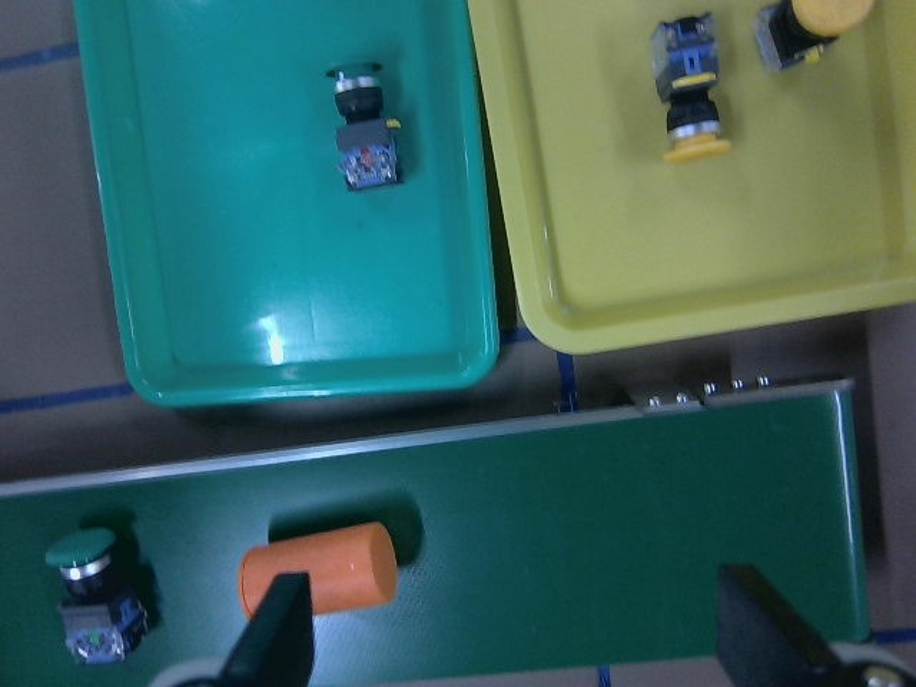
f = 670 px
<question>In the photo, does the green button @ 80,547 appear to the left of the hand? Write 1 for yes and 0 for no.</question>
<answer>1</answer>
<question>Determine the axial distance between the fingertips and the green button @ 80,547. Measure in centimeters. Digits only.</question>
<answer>23</answer>
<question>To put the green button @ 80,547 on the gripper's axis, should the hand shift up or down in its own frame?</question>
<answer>down</answer>
